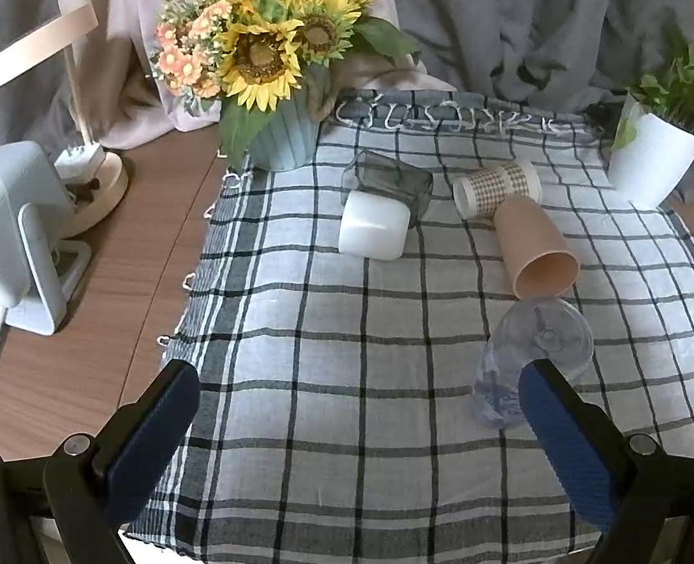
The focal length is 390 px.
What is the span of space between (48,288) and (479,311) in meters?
0.455

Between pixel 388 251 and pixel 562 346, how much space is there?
20.6cm

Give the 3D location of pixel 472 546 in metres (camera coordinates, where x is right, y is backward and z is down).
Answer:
(0.094, -0.243, 0.207)

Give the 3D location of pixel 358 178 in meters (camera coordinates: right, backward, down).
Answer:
(0.015, -0.490, -0.132)

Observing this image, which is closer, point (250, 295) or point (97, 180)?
point (250, 295)

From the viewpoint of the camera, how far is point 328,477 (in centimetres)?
28.5

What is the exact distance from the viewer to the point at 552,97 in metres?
0.524

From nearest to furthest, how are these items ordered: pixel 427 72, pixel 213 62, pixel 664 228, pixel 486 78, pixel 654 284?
pixel 213 62 → pixel 654 284 → pixel 664 228 → pixel 486 78 → pixel 427 72

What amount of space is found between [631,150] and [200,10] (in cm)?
57.8

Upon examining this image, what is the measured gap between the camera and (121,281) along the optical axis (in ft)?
1.354

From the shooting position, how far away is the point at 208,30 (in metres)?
0.296

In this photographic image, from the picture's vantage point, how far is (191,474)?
0.282 metres

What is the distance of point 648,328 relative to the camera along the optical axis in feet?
1.141

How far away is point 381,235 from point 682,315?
392mm

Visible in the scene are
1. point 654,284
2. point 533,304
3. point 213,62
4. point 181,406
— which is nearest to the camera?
point 181,406

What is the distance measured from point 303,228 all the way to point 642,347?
410mm

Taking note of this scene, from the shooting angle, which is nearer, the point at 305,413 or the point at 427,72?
the point at 305,413

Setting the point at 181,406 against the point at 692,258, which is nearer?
the point at 181,406

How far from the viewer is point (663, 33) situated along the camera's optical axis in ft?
1.194

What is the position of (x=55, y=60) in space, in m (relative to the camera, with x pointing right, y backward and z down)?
(-0.559, -0.498, -0.400)

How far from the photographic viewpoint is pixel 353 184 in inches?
19.37

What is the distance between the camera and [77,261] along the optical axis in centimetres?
41.5

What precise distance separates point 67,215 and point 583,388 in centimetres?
58.0
